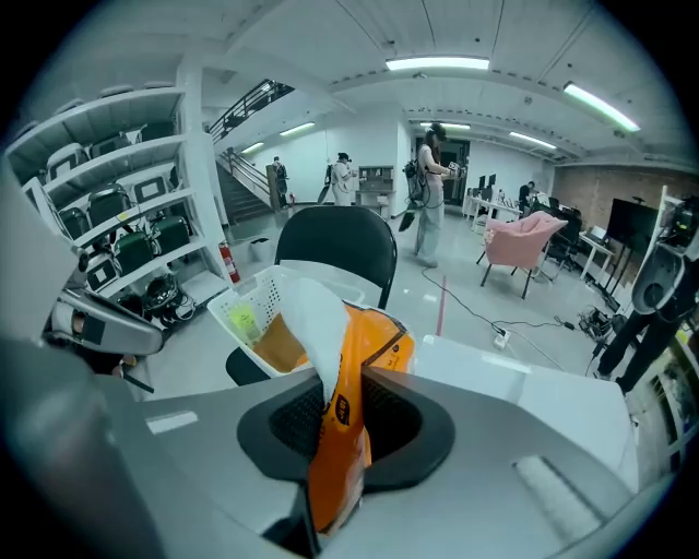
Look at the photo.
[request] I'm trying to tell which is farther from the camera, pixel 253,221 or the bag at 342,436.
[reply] Pixel 253,221.
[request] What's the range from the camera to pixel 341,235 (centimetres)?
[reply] 47.1 centimetres.
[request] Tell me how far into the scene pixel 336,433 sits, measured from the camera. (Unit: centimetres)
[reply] 7.7 centimetres.
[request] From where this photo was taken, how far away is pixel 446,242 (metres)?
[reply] 2.446 metres.
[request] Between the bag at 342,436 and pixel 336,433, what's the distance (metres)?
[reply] 0.004 metres.
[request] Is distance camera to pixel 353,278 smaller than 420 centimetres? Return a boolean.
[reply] True
